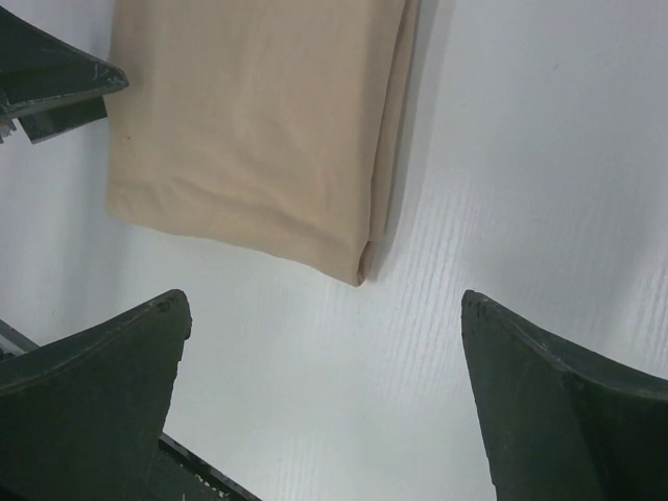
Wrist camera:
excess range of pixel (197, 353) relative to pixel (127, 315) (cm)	24.7
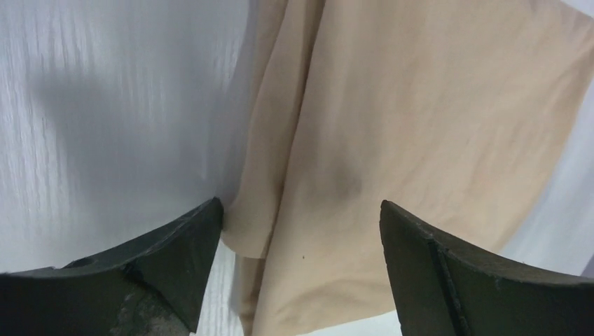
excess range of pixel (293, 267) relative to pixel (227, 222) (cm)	2.4
